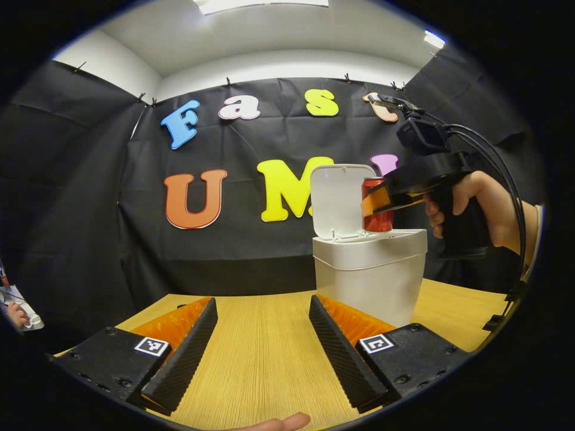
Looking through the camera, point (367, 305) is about 26 centimetres away.
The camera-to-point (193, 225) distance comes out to 70 centimetres.
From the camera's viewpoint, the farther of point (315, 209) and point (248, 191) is point (248, 191).
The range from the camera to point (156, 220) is 67 centimetres.
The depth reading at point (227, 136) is 80 centimetres.
